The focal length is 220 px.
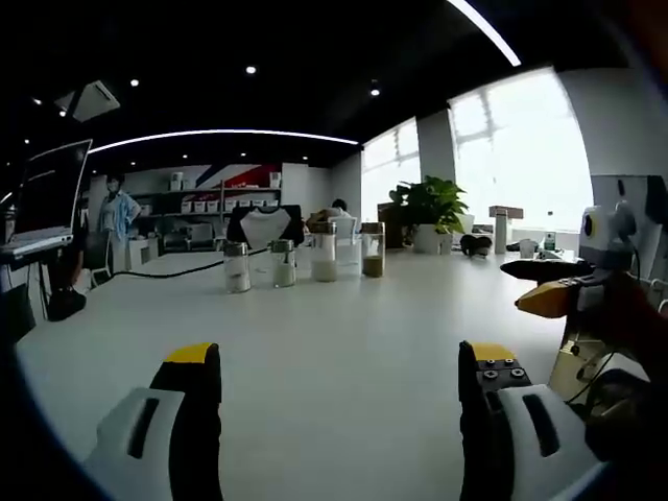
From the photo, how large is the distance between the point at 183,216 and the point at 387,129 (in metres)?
4.665

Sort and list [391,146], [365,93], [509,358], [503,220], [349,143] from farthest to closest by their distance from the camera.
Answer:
[349,143]
[391,146]
[365,93]
[503,220]
[509,358]

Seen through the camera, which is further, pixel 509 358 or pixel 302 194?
pixel 302 194

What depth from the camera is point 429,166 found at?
2.717 meters

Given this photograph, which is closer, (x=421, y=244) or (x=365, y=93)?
(x=421, y=244)

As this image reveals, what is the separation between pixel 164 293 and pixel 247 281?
0.572ft

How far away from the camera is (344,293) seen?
1.205 feet

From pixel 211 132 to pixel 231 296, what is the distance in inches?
152.71

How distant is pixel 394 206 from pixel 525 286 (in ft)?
2.568

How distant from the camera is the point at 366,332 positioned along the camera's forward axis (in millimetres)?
226

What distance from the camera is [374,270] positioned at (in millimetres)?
479

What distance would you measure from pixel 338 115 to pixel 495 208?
3.055 meters

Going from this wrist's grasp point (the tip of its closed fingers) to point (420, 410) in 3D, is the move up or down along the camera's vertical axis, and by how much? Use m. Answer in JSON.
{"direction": "down", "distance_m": 0.051}

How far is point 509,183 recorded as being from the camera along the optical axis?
175.4cm

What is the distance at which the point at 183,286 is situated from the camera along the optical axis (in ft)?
1.181

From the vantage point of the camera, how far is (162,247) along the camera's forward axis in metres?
2.851

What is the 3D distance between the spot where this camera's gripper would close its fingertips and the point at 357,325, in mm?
128

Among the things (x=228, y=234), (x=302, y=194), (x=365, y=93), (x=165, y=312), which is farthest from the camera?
(x=302, y=194)

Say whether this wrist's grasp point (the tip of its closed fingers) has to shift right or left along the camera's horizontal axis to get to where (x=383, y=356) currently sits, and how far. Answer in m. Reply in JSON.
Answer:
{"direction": "right", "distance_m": 0.039}

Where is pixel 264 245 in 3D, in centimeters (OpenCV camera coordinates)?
(-43.4, -2.4, 118.3)

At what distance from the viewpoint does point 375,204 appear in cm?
403.0

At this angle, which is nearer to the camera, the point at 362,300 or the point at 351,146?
the point at 362,300

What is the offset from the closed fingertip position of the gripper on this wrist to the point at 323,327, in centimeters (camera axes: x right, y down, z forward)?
(-1.9, 3.7, 11.4)

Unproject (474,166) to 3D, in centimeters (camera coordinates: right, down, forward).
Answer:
(158.1, -99.8, 214.4)

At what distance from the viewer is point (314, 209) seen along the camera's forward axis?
5299 mm

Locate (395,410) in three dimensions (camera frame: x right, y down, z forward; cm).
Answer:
(3.3, 10.1, 10.8)

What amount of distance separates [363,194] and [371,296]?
4.220m
